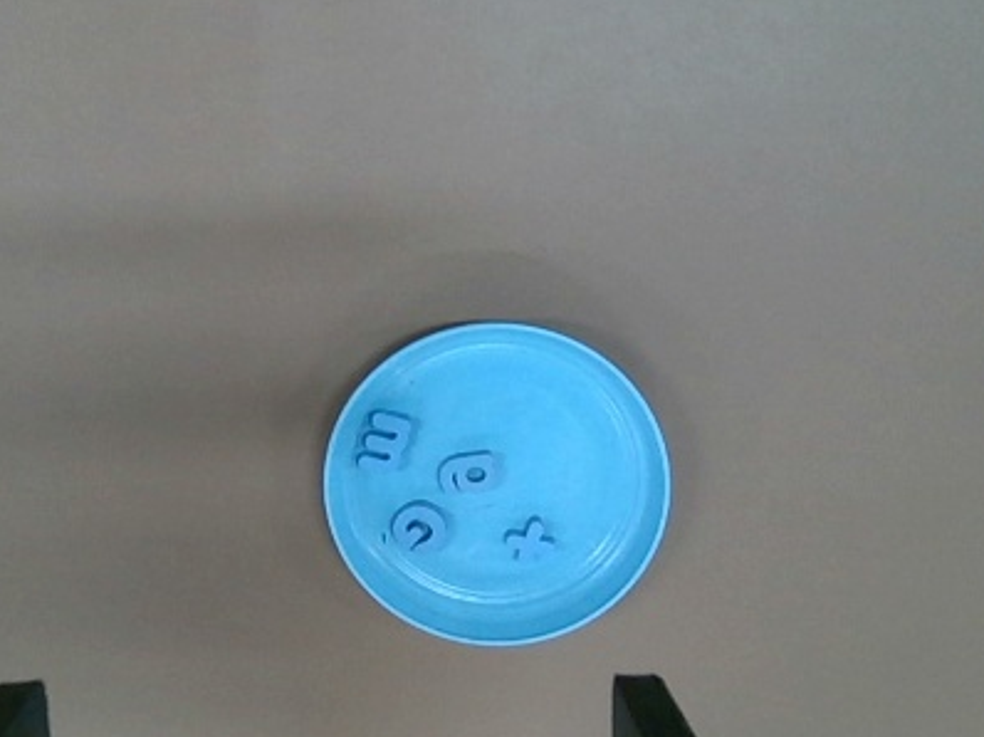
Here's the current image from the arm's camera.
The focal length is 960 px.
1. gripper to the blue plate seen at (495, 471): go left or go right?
right
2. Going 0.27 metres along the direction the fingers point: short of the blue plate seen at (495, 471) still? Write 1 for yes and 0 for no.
1
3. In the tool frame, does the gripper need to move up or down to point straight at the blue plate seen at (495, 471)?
down
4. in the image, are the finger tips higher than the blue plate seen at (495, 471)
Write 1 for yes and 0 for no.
0
